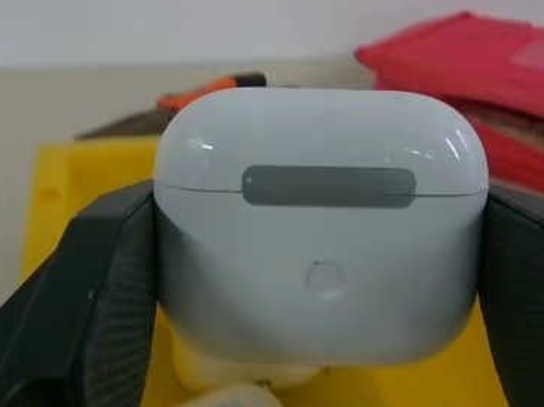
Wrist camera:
Quick check: width of the white case? Roughly is fine. Reply in plain English. The span of the white case from edge to edge is 5 cm.
Depth to the white case, please. Roughly is fine. Reply in plain English. The white case has a depth from the camera of 9 cm.
